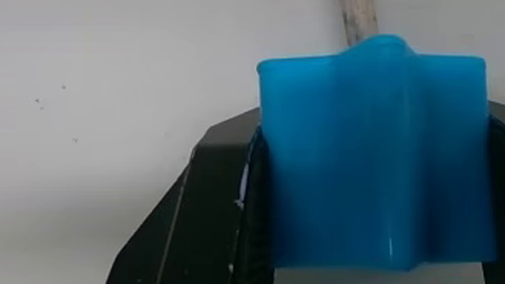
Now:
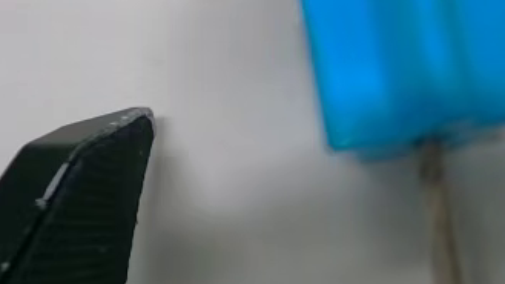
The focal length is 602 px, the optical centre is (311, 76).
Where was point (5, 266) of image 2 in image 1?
on the gripper
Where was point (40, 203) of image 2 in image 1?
on the gripper
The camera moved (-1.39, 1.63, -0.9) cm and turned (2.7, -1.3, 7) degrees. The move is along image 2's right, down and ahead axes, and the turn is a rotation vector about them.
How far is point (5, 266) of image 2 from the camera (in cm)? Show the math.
Match in image 1: it moves with the camera, so can't triangulate
Depth ≈ 5.7 cm
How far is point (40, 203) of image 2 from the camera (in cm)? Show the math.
Match in image 1: it moves with the camera, so can't triangulate
Depth ≈ 6.4 cm
